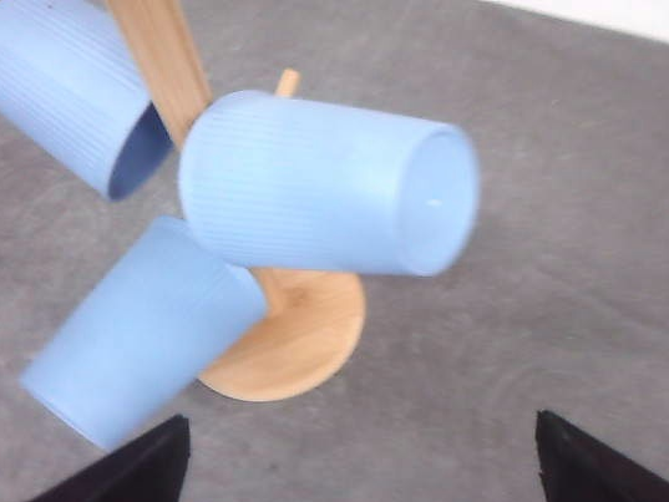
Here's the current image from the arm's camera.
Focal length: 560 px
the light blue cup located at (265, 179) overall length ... 123 millimetres
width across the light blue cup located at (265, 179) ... 64 millimetres
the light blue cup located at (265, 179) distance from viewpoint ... 219 millimetres
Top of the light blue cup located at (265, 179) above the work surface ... 260 millimetres
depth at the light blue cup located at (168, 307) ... 272 millimetres
